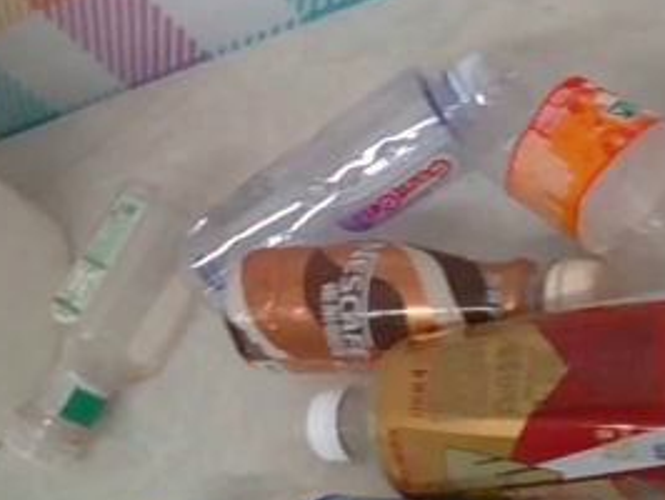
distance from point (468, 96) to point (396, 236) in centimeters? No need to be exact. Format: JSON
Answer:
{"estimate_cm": 8}
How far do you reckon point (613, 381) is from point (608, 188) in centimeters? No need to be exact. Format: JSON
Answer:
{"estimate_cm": 9}
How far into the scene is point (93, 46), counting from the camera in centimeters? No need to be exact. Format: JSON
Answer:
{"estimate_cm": 72}
